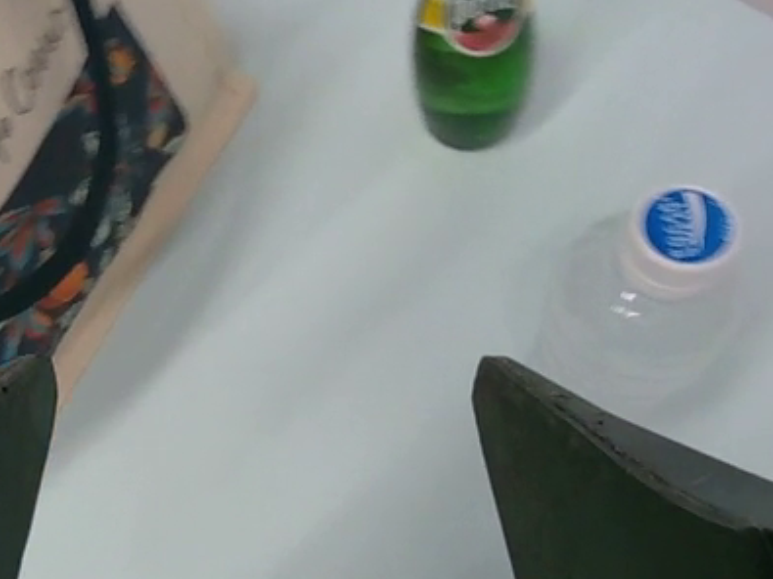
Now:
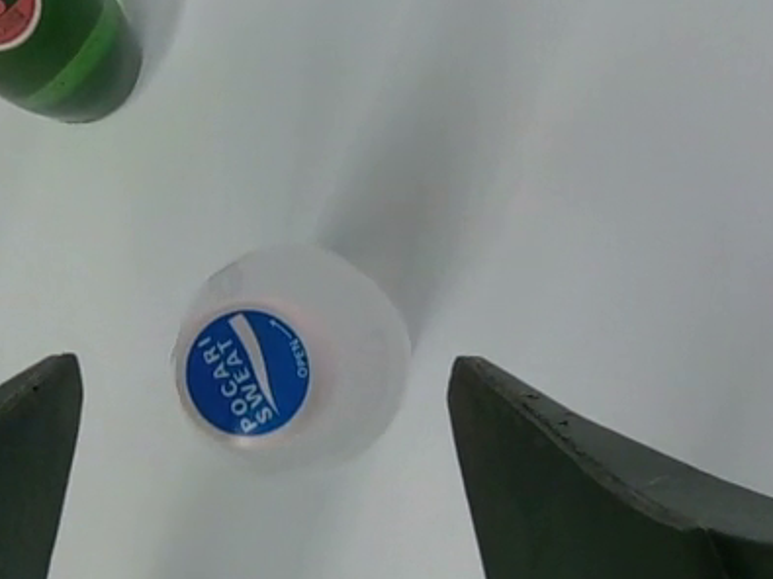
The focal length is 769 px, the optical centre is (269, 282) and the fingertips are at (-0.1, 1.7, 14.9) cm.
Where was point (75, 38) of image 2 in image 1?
[503, 76]
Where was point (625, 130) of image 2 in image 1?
out of view
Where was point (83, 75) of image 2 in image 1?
[487, 107]
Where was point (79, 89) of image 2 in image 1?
[473, 116]
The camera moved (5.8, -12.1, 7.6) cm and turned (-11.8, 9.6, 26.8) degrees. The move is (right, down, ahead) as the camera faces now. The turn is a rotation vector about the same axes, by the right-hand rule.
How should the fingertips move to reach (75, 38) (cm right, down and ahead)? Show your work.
Match in image 1: (503, 76)
Lens distortion: small
Corrected for the turn = (503, 76) rotated by (11.8, -9.6, -26.8) degrees = (225, -155)
Shift in y = -155 - 38 = -193 px
Pixels from centre = -155 - 282 = -437 px
Depth = (focal length · move down - pixels from centre · move ahead) / shift = (769 · (-12.1) - (-437) · 7.6) / (-193) = (-9304.9 - (-3321.2)) / (-193) = -5983.7 / (-193) = 31.0 cm
Right of the camera = (x - centre x) · depth / focal length = (75 - 269) · 31.0 / 769 = -7.8 cm
Down from the camera = (y - centre y) · depth / focal length = (38 - 282) · 31.0 / 769 = -9.8 cm
Offset = (right, down, depth) - fingertips = (-7.8, -9.8, 31.0) - (-0.1, 1.7, 14.9) = (-7.7, -11.5, 16.1) cm
Is that point where the fingertips would close? no
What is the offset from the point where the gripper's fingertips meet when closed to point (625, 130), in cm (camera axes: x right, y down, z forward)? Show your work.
Match in image 1: out of view, so can't triangulate
Depth by eye ≈ 33.6 cm
Right of the camera ≈ 15.7 cm
Down from the camera ≈ -6.7 cm
Offset = (right, down, depth) - fingertips = (15.7, -6.7, 33.6) - (-0.1, 1.7, 14.9) = (15.8, -8.4, 18.7) cm
Is that point where the fingertips would close? no
